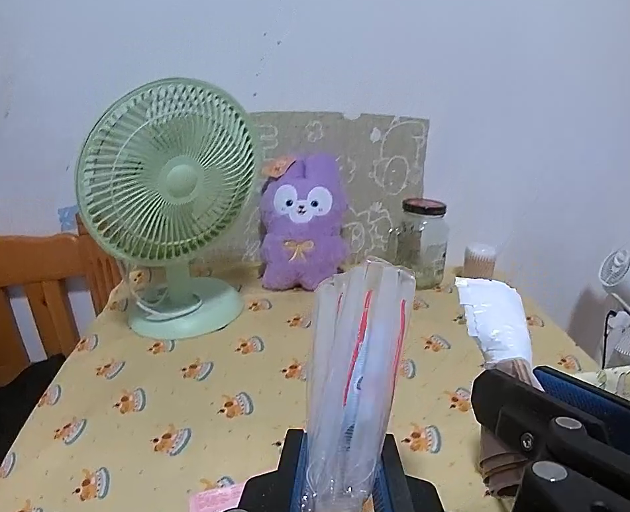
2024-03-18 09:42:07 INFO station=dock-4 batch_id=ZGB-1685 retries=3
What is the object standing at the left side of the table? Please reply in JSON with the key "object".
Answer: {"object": "green electric fan"}
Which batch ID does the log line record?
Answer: The log line records batch ID ZGB-1685.
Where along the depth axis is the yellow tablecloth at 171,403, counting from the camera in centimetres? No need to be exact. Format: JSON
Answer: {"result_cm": 38}
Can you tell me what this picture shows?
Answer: A robot gripper holds a clear plastic bag with red stripes over a table with a patterned yellow cloth, where a green fan, a purple plush toy and a glass jar stand near a pale wall.
